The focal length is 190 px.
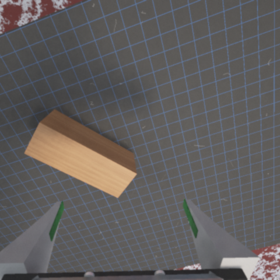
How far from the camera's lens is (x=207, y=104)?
0.280 meters

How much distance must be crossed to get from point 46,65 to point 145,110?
0.144 meters

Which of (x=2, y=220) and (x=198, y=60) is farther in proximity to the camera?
(x=2, y=220)

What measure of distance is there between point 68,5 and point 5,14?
0.329 metres

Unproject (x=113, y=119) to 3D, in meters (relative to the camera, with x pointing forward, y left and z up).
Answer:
(0.274, 0.039, 0.030)

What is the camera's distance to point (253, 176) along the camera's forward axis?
0.346m

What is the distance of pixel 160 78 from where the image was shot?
0.845ft

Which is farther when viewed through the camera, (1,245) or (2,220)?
(1,245)

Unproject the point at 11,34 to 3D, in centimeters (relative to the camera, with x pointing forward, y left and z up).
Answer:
(21.6, 15.4, 12.7)

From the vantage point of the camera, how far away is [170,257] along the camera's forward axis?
0.420 meters

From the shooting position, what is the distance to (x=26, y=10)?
3.042 ft

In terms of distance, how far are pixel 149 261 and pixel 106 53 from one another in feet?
1.390

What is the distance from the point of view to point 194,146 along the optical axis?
0.307 m

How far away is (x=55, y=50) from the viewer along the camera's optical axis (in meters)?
0.229

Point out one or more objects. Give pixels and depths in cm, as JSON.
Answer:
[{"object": "block", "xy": [82, 153], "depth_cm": 23.0}]

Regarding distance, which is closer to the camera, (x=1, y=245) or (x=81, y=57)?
(x=81, y=57)

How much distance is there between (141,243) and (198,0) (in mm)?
420

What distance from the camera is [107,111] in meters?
0.269
